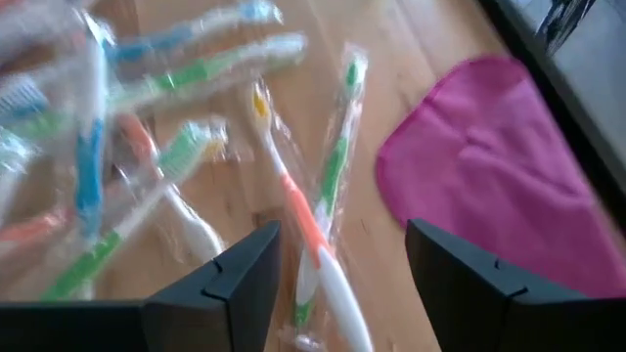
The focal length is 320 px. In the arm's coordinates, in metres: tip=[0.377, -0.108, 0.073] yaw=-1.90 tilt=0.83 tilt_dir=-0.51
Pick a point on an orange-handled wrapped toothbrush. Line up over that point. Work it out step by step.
Orange-handled wrapped toothbrush: at (309, 227)
Spot straight below the gripper: (314, 265)
Offset right in the picture ≈ -0.003 m
Offset up in the picture ≈ 0.019 m
Picture right, in the arm's axes = (cos(yaw), sin(yaw)) = (cos(-1.90), sin(-1.90)) = (-0.323, -0.946)
Picture up, in the arm's axes = (-sin(yaw), cos(yaw)) = (0.946, -0.323)
Move = offset right * picture right + offset up * picture up = -0.003 * (-0.323, -0.946) + 0.019 * (0.946, -0.323) = (0.019, -0.003) m
Target = tip + move = (0.377, -0.108) + (0.019, -0.003) = (0.396, -0.111) m
Distance to move = sqrt(0.019^2 + (-0.003)^2) = 0.019 m
Lined up to begin with (within 0.02 m)? 0.019 < 0.02, so yes
